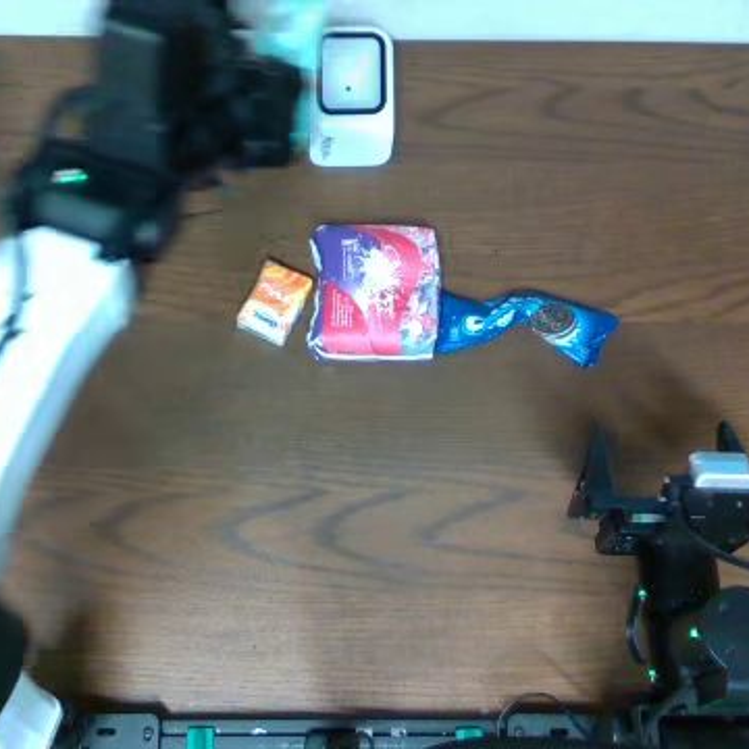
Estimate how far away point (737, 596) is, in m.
0.605
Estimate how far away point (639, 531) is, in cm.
69.7
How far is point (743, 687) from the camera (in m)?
0.581
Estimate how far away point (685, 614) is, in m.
0.630
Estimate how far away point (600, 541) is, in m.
0.739
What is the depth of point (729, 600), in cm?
60.4
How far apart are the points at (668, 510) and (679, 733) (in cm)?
15.4
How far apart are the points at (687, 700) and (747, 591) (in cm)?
8.5
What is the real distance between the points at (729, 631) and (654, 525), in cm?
11.2
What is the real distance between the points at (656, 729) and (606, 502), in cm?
15.8
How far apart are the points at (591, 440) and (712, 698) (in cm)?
21.8
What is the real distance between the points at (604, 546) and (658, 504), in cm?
5.7
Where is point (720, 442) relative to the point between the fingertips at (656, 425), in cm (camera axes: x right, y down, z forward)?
4.9, 1.3, -0.7
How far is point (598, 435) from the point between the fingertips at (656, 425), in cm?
5.6
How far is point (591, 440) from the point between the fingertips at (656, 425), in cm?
5.6
